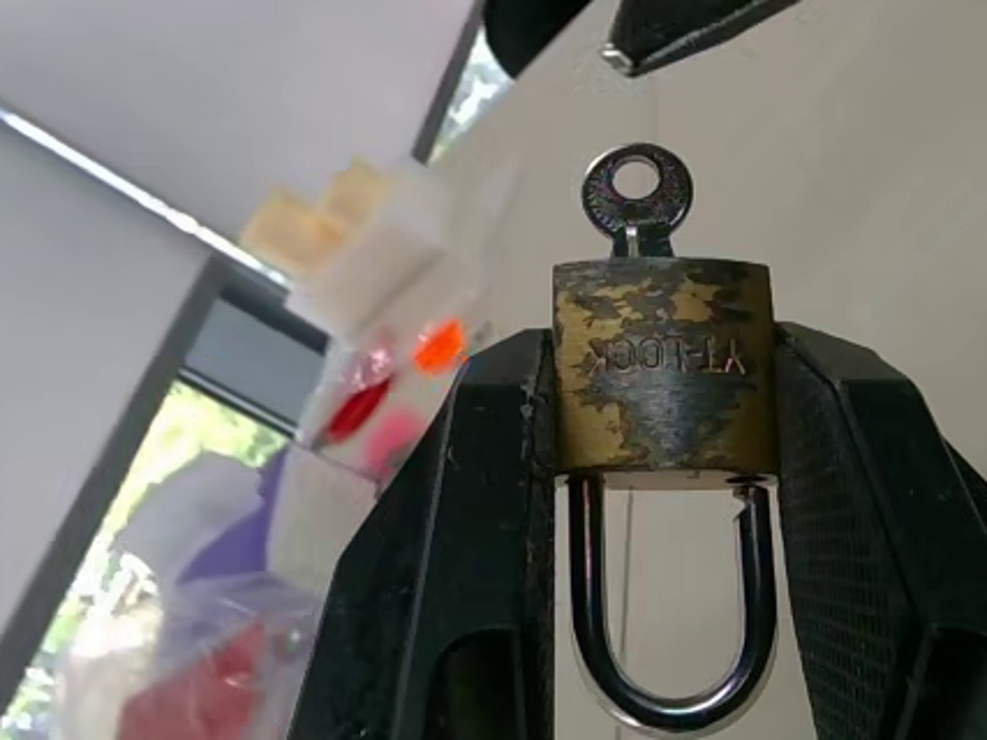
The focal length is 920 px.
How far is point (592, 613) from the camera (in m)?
0.094
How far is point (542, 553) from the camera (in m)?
0.072
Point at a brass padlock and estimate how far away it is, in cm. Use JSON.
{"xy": [662, 338], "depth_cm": 8.9}
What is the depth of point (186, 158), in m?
0.997
